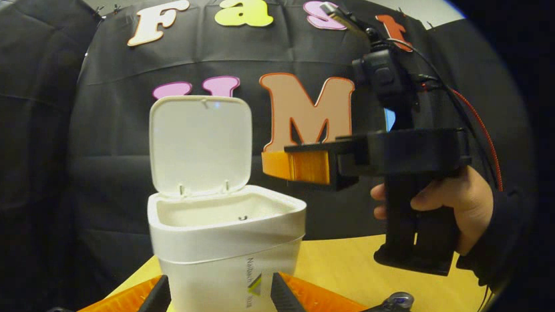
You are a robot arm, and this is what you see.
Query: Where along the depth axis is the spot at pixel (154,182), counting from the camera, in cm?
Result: 31.9 centimetres
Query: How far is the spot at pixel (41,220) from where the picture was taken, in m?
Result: 0.365 metres
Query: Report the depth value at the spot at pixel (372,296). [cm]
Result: 36.1 centimetres
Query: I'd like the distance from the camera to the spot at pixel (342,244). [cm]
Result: 67.5 centimetres
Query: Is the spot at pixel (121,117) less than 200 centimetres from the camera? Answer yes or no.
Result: Yes
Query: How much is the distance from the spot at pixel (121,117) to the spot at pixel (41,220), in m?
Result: 0.587 metres
